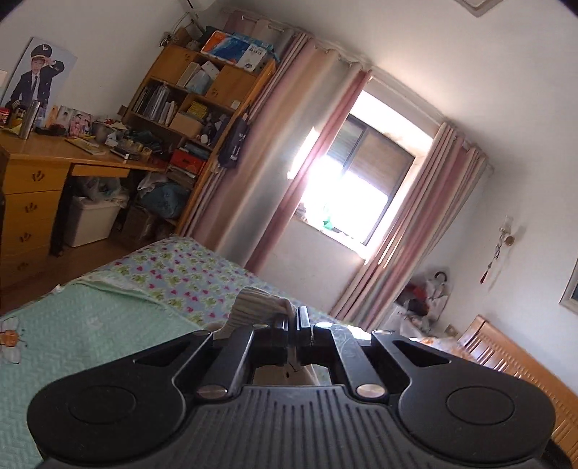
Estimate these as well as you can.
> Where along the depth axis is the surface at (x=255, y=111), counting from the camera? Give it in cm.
roughly 202 cm
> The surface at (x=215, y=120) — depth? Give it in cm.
roughly 195 cm
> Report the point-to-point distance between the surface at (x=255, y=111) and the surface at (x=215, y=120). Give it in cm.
roughly 33 cm
